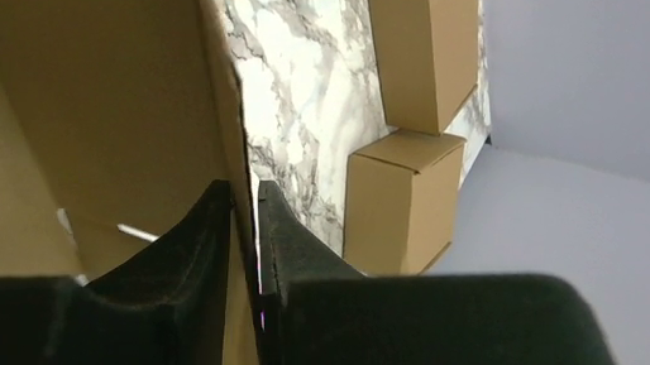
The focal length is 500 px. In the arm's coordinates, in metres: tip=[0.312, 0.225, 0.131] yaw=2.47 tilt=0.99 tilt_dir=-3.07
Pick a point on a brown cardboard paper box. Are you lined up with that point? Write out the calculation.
Brown cardboard paper box: pixel (17, 100)
Going straight down, the gripper lands at: (183, 169)
Gap right in the image ≈ -0.022 m
Gap up in the image ≈ 0.017 m
Image right, in the arm's axes = (cos(yaw), sin(yaw)) = (cos(2.47), sin(2.47)) = (-0.783, 0.622)
Image up, in the arm's axes = (-sin(yaw), cos(yaw)) = (-0.622, -0.783)
Move = gap right × image right + gap up × image up = -0.022 × (-0.783, 0.622) + 0.017 × (-0.622, -0.783) = (0.007, -0.027) m
New position = tip + move = (0.312, 0.225) + (0.007, -0.027) = (0.319, 0.198) m
Length of the move = √(0.007² + (-0.027)²) = 0.028 m
Lined up (within 0.02 m)? 0.028 ≥ 0.02, so no
